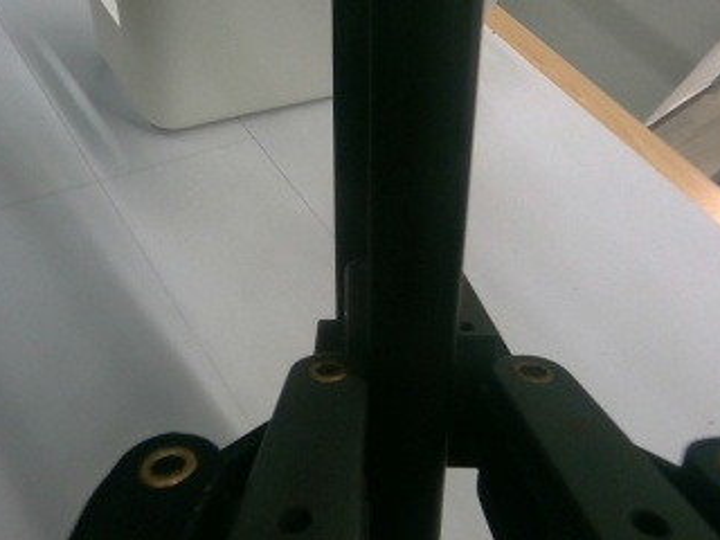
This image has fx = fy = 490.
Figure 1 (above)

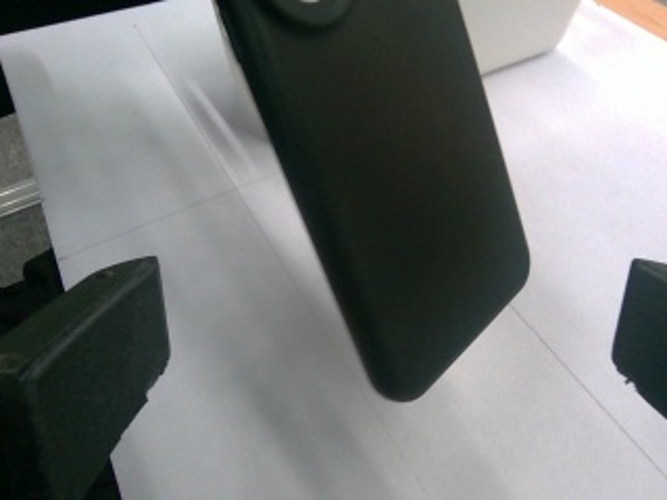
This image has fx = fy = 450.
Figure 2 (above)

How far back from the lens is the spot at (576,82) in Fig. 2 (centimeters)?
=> approximately 35.0 centimetres
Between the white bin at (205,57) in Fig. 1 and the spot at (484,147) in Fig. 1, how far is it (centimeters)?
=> approximately 20.8 centimetres
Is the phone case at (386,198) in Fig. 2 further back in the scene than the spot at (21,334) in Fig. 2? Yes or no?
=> yes
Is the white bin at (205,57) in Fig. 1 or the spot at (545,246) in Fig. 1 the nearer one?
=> the white bin at (205,57) in Fig. 1
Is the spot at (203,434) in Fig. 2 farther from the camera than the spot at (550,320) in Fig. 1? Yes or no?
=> no
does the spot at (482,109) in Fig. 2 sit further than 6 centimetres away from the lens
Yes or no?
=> yes
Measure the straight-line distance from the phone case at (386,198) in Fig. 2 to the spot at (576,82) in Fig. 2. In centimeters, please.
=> approximately 32.0 centimetres
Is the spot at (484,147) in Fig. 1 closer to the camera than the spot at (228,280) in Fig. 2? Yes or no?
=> no
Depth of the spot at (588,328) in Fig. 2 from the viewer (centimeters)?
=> approximately 23.0 centimetres
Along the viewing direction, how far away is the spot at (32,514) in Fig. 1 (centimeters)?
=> approximately 16.6 centimetres
